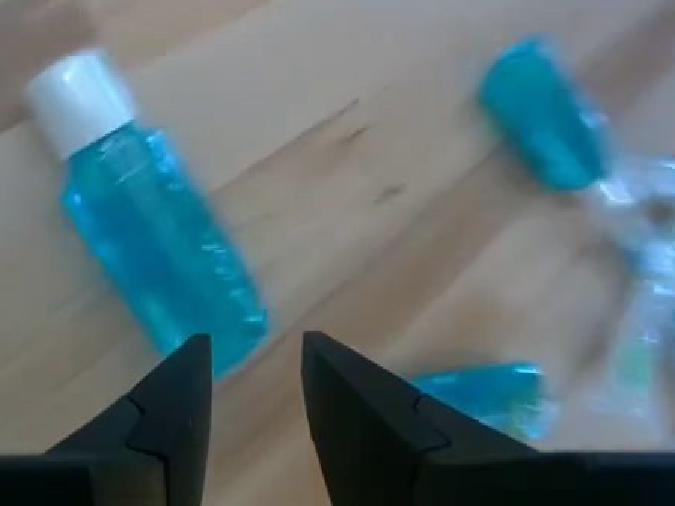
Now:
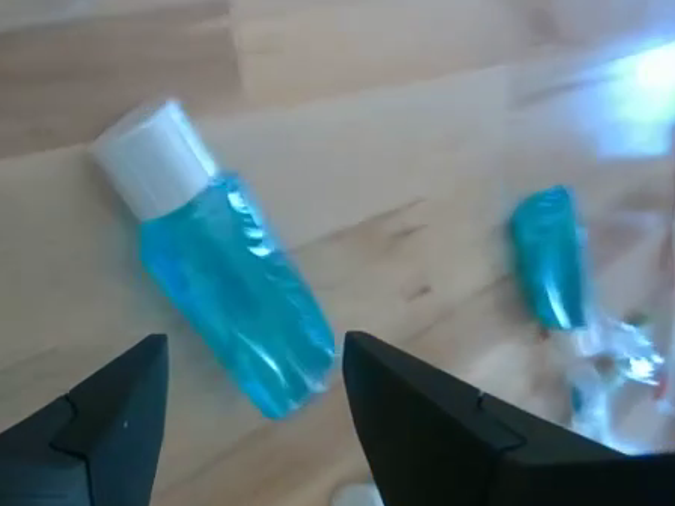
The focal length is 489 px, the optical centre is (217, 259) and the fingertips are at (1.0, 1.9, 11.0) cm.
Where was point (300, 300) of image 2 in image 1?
[218, 250]
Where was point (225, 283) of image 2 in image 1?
[143, 243]
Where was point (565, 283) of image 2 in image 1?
[572, 139]
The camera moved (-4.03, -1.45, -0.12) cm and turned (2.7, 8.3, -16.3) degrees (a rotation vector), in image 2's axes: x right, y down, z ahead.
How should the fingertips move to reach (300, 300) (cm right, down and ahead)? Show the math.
Same point in image 1: (218, 250)
Lens distortion: small
Corrected for the turn = (218, 250) rotated by (-2.7, -8.3, 16.3) degrees = (147, 263)
Parallax in x = 147 - 300 = -153 px
Pixels from centre = 147 - 217 = -70 px
Depth = (focal length * move right - pixels from centre * move ahead) / parallax = (489 * (-4.03) - (-70) * (-0.12)) / (-153) = (-1970.67 - 8.4) / (-153) = -1979.07 / (-153) = 12.9 cm
Right of the camera = (x - centre x) * depth / focal length = (300 - 217) * 12.9 / 489 = 2.2 cm
Down from the camera = (y - centre y) * depth / focal length = (300 - 259) * 12.9 / 489 = 1.1 cm
Offset = (right, down, depth) - fingertips = (2.2, 1.1, 12.9) - (1.0, 1.9, 11.0) = (1.2, -0.8, 1.9) cm
If I closed now, would that point be between the fingertips? no
